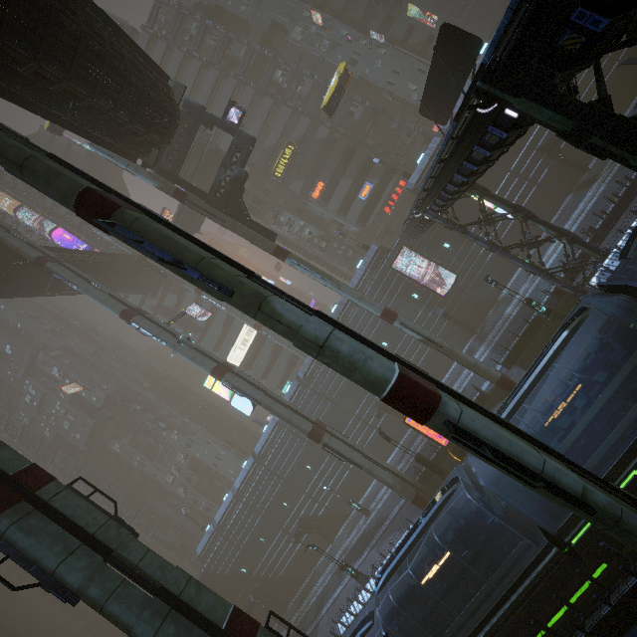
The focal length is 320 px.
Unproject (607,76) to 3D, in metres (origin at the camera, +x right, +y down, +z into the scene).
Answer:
(26.33, -22.07, 29.00)

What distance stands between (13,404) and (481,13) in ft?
336

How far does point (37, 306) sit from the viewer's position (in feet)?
221

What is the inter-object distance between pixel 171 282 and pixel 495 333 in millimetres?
47738

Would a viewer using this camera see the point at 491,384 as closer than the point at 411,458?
Yes

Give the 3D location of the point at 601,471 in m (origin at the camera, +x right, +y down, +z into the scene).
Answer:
(10.13, 5.46, 11.39)

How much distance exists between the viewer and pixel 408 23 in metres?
43.7

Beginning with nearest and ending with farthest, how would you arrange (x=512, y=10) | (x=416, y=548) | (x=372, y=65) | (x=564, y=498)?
(x=512, y=10)
(x=564, y=498)
(x=416, y=548)
(x=372, y=65)

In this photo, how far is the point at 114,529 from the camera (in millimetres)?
11336

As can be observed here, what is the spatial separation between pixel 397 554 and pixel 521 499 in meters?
5.46

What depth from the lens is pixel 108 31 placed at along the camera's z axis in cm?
1599

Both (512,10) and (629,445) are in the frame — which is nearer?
(512,10)

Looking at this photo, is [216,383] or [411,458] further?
[411,458]

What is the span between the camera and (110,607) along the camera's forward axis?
9531mm

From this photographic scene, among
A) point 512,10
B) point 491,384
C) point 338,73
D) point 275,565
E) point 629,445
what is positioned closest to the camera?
point 512,10

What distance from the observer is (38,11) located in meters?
12.2

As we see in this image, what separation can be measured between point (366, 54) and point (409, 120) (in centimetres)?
1087

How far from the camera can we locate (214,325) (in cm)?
5122

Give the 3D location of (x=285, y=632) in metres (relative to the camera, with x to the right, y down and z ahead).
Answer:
(-3.88, 36.51, 37.03)

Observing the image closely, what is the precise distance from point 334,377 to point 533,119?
31442 mm

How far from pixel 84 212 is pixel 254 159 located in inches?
1673

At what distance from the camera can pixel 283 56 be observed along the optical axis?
45.8m

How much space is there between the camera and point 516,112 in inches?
317
